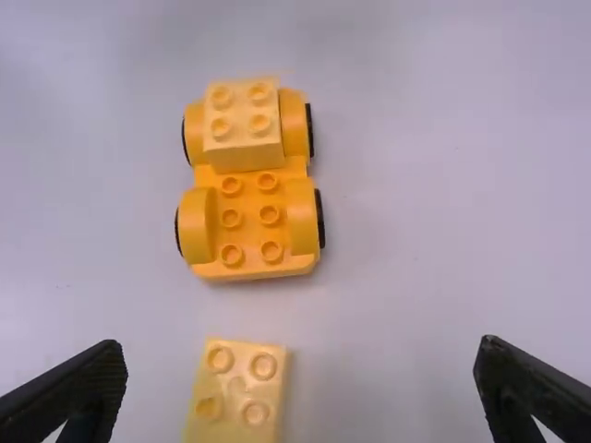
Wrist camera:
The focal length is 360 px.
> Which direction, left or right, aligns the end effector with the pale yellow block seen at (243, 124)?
Left
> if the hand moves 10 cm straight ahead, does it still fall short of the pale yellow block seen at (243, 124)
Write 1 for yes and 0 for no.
0
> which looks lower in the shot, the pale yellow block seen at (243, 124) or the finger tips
The finger tips
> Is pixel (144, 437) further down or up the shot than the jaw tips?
Down
